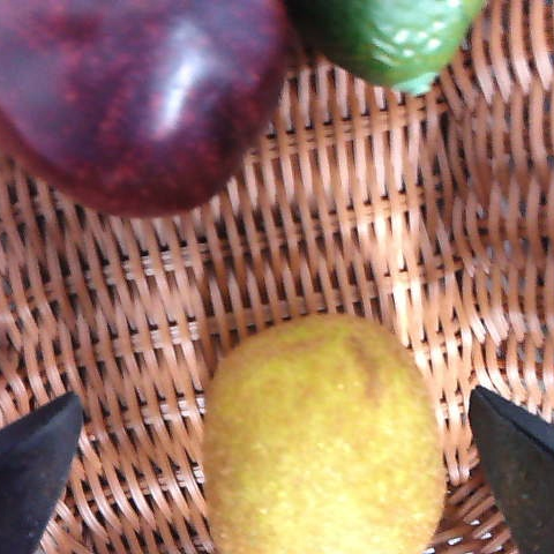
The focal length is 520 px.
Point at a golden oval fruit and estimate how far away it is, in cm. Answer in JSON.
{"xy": [321, 444], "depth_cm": 10.8}
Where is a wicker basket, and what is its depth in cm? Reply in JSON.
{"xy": [361, 231], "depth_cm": 15.1}
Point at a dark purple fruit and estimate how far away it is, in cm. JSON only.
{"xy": [119, 92], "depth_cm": 8.3}
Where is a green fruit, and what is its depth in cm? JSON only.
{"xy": [390, 35], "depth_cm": 10.4}
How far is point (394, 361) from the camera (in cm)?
11.6
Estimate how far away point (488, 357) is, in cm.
15.7
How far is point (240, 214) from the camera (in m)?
0.147
